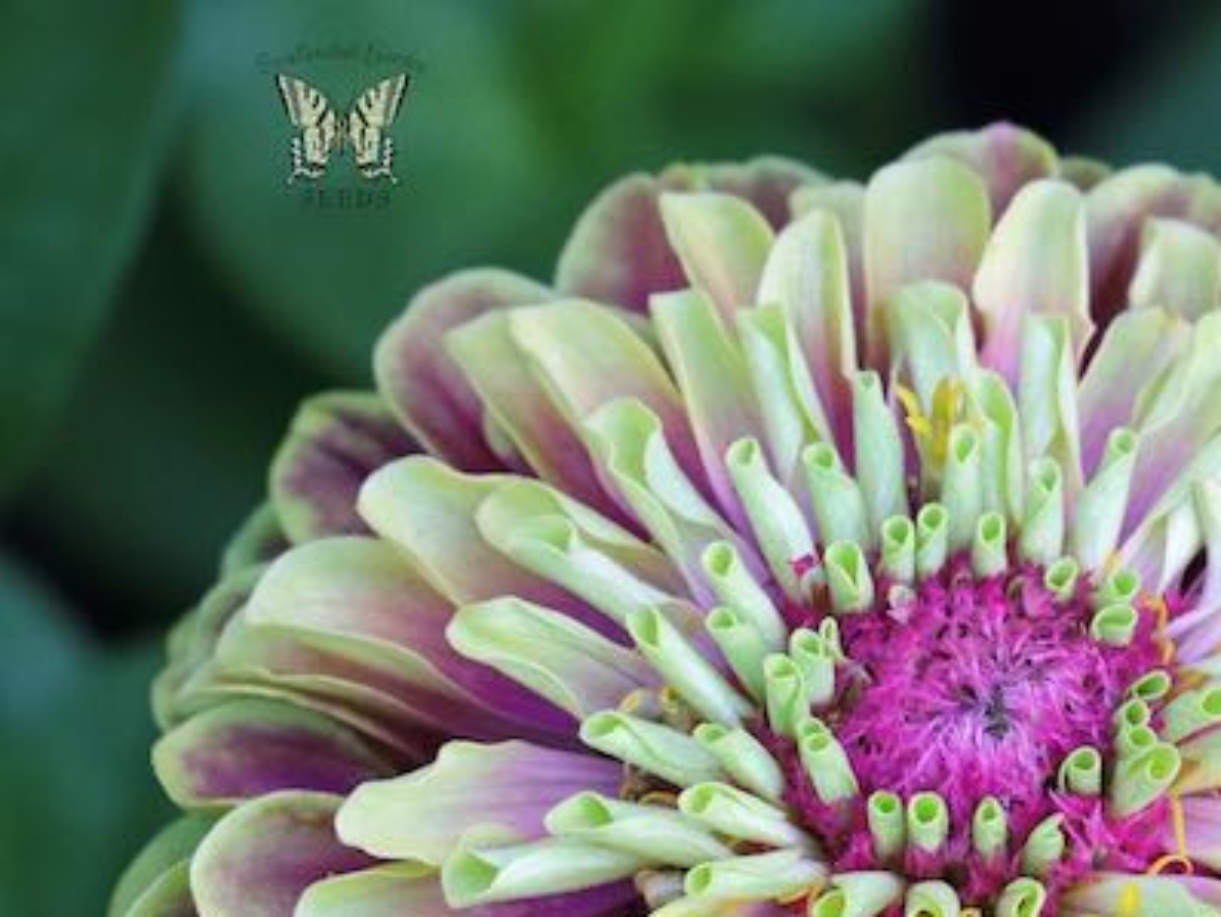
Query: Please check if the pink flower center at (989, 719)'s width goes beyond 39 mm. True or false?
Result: false
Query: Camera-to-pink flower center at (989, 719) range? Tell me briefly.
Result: 186 mm or so.
